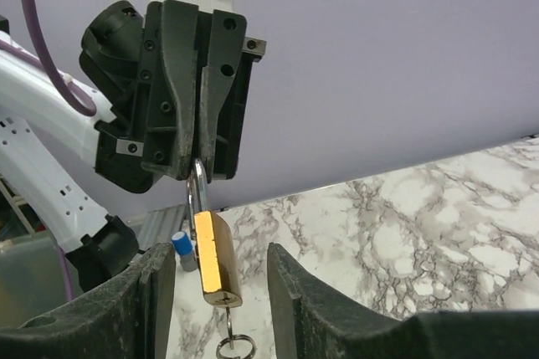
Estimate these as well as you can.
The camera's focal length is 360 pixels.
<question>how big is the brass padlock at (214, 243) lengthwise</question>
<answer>4 centimetres</answer>
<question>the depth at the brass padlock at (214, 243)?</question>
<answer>13 centimetres</answer>
